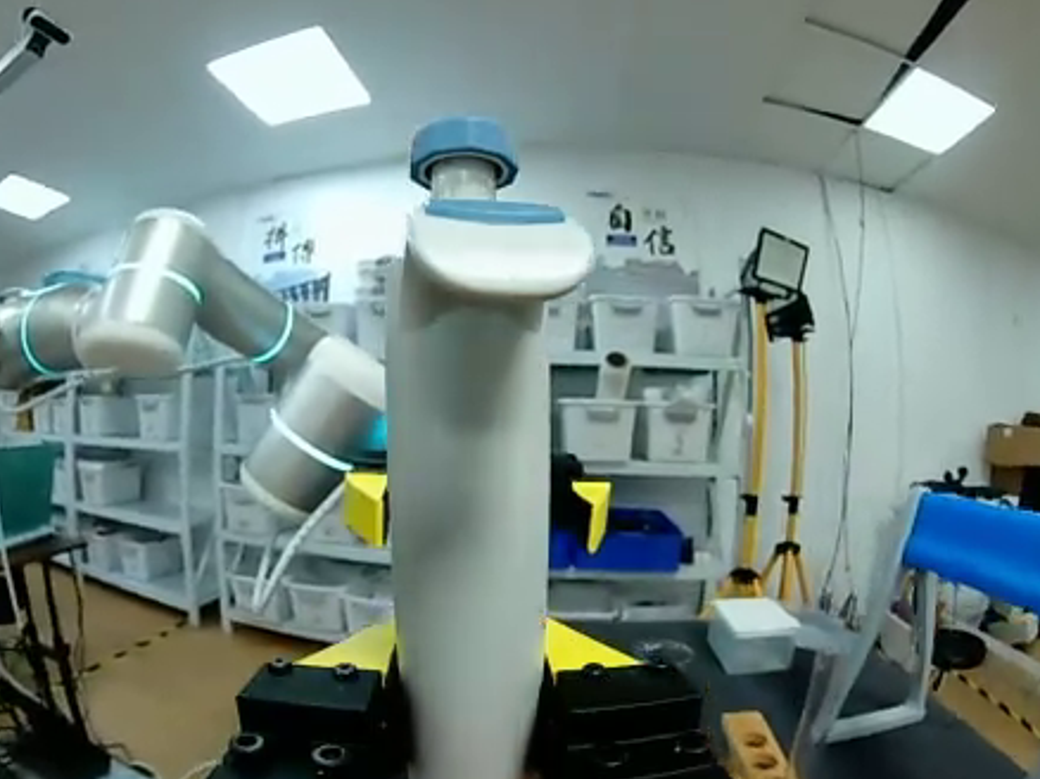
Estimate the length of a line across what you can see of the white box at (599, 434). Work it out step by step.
True size ≈ 23.3 cm
Edge pixels: (599, 400), (599, 461)
Apparent size = 461 − 400 = 61 px
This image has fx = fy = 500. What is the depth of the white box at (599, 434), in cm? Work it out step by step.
Depth = focal length × true size ÷ apparent size = 500 × 23.3 ÷ 61 = 191.0 cm
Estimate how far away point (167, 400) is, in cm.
222.2
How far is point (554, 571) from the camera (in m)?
1.877
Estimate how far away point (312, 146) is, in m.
2.412
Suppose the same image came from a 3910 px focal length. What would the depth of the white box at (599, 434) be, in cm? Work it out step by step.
Depth = focal length × true size ÷ apparent size = 3910 × 23.3 ÷ 61 = 1493.5 cm
